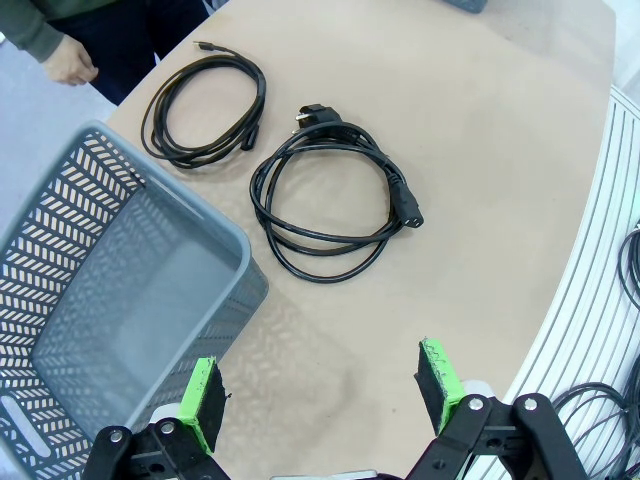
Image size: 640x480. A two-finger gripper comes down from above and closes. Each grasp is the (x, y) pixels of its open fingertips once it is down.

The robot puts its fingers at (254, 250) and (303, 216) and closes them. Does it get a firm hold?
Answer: No

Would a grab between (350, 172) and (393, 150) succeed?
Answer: Yes

